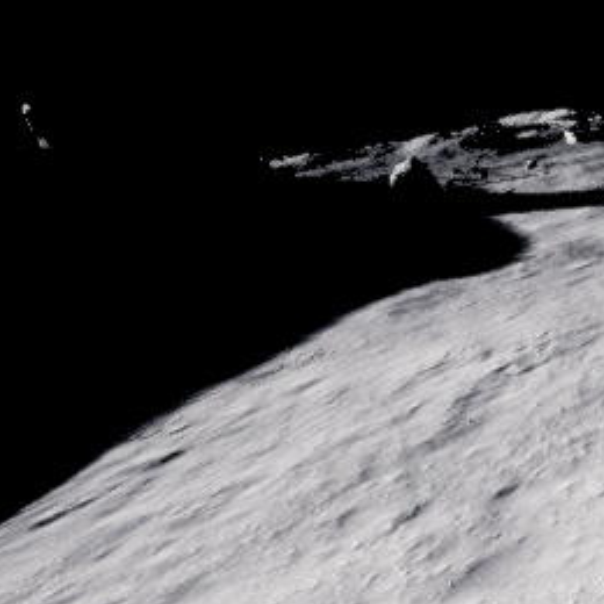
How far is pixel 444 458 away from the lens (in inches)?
435

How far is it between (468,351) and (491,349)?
654 mm

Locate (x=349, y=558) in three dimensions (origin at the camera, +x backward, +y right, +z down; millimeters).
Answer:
(-9132, 606, 2877)

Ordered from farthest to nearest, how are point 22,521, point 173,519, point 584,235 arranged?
point 584,235 → point 22,521 → point 173,519

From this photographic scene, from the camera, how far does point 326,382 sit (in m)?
18.0

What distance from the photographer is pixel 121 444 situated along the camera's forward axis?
1810 centimetres

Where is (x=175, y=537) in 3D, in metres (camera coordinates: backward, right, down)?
(-11.94, -1.79, 3.38)

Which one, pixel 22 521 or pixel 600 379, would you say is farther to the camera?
pixel 22 521

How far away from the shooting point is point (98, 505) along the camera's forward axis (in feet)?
48.1

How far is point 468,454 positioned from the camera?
1088cm

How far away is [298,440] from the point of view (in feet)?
47.9

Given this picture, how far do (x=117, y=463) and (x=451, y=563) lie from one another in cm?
1027

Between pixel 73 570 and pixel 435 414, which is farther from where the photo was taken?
pixel 435 414

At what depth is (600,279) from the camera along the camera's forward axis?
2096cm

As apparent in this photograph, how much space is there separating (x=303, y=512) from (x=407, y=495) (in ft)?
5.34

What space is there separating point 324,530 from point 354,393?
20.8ft

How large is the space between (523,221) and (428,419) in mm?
31457

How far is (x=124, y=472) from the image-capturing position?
1606 cm

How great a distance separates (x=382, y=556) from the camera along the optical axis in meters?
8.87

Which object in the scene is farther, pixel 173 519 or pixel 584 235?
pixel 584 235

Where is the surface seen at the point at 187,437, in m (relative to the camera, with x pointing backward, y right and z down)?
(-17.07, -2.39, 2.80)

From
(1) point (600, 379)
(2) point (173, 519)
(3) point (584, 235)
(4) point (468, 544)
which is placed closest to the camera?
(4) point (468, 544)

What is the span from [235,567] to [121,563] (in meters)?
2.41
